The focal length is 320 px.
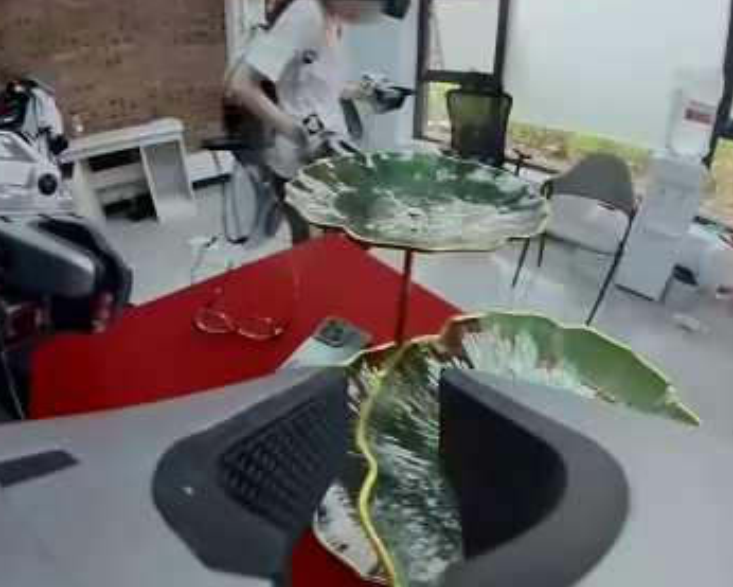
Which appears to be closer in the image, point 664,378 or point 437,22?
point 664,378

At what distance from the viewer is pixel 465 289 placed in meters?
1.827

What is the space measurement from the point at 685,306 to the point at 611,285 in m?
0.486

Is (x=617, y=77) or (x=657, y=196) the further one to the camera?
(x=617, y=77)

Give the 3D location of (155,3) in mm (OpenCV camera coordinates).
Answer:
(-1984, -2409, 1822)

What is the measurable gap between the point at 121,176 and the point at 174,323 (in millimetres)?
2920

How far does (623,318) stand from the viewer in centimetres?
152.2

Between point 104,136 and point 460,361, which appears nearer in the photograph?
point 460,361

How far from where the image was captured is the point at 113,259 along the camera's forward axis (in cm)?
17.2

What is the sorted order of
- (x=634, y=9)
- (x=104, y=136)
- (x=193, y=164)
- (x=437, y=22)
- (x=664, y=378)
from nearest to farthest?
(x=664, y=378)
(x=634, y=9)
(x=104, y=136)
(x=437, y=22)
(x=193, y=164)

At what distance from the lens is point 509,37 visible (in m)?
1.946

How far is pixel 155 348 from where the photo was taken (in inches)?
17.31

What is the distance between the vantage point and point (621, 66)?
149.4 cm

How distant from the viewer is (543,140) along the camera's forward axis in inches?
88.94

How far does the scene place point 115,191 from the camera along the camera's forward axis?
99.71 inches

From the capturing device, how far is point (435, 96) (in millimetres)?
2855

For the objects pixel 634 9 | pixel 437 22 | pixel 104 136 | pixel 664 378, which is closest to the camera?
pixel 664 378

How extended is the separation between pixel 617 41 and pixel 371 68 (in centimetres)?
236.6

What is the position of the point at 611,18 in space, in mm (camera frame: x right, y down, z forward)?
(1757, -1853, 1339)

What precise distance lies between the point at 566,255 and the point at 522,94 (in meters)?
1.422

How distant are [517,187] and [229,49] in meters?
3.450

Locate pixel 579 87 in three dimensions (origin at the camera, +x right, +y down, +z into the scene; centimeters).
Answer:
(164.8, -149.9, 180.2)

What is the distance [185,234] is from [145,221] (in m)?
0.586
